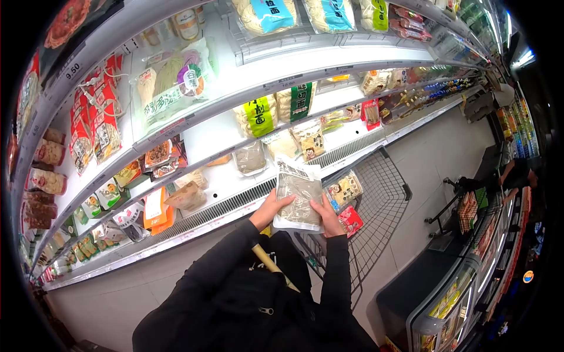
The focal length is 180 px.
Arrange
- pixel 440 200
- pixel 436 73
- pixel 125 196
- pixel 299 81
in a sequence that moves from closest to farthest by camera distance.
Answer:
pixel 299 81
pixel 125 196
pixel 436 73
pixel 440 200

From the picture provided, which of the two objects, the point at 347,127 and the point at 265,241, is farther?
the point at 347,127

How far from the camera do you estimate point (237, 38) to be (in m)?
0.326

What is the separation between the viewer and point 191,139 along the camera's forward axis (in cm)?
59.9

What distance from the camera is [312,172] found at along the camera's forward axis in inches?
23.63

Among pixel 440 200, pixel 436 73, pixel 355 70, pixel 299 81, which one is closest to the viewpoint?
pixel 299 81

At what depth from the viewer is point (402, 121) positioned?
116.5cm

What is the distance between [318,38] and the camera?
14.22 inches

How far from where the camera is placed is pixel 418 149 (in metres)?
1.318

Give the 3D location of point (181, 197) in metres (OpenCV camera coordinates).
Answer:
(-0.494, 0.108, 0.776)

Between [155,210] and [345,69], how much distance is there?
1008 mm

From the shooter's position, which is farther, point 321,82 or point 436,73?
point 436,73

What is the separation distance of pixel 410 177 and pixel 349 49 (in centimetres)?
142.3

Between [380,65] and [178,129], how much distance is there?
1.986 ft

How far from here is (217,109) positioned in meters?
0.357

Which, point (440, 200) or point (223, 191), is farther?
point (440, 200)

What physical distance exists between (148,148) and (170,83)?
158 millimetres

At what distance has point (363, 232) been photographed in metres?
0.957

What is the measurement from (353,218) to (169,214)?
1.035 m

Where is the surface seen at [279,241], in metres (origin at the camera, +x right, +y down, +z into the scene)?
(-0.018, 0.323, 0.842)

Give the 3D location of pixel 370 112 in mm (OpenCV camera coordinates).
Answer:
(593, -430, 1074)

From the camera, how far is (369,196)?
42.12 inches

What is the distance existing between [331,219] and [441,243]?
1.943m
